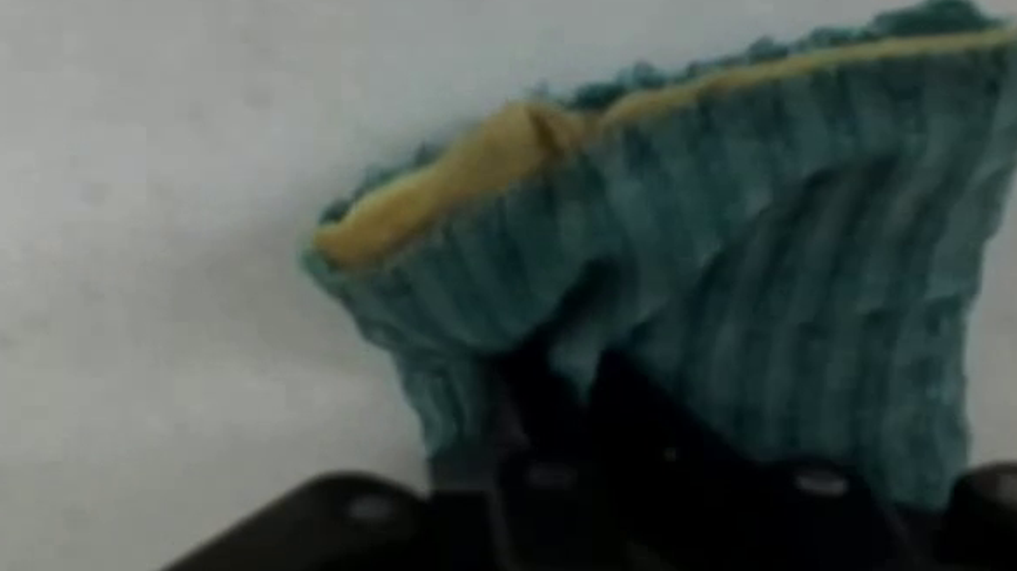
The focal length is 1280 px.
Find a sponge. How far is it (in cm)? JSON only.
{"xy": [716, 216], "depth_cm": 13.9}
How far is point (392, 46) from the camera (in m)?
0.154
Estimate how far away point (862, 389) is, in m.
0.150
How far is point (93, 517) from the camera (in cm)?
19.6
